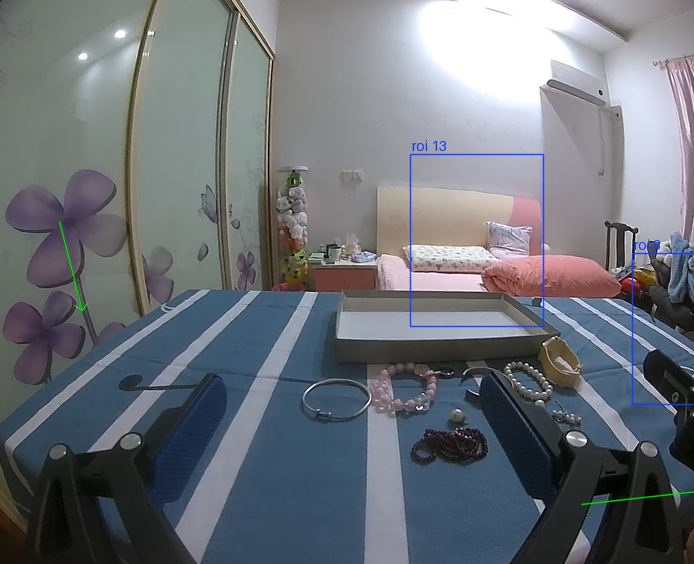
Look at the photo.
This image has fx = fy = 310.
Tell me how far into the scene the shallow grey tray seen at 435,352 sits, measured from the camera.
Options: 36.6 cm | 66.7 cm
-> 36.6 cm
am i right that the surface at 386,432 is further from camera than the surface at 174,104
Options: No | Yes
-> No
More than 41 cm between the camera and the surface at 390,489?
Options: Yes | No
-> No
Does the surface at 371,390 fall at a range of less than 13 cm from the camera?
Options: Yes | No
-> No
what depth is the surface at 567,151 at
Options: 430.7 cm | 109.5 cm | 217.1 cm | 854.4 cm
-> 217.1 cm
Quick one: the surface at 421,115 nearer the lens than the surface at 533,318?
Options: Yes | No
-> No
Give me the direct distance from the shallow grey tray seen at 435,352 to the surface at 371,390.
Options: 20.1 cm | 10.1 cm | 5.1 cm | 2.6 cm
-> 10.1 cm
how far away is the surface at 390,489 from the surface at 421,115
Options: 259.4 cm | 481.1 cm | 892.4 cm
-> 259.4 cm
